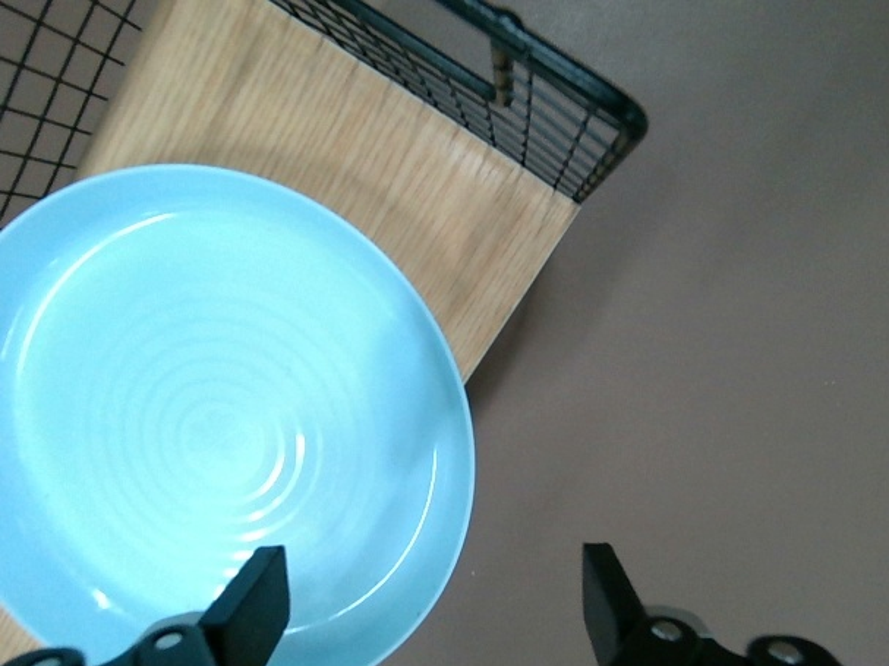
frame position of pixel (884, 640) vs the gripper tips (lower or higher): lower
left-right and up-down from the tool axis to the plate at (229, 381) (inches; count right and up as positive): (-2.9, 1.8)
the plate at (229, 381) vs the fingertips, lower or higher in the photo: higher
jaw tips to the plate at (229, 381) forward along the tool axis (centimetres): 3.8
